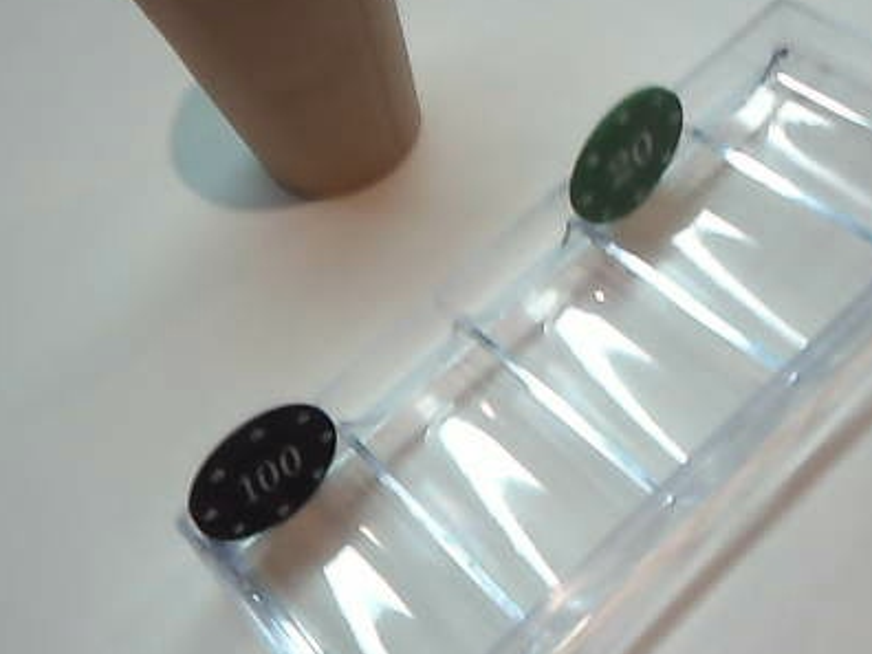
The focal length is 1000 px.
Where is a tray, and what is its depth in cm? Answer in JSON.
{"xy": [560, 441], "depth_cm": 24.0}
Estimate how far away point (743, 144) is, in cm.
27.5
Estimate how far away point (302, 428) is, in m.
0.229
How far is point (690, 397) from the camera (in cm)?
23.9
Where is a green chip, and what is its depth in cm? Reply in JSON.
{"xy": [628, 148], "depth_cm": 25.1}
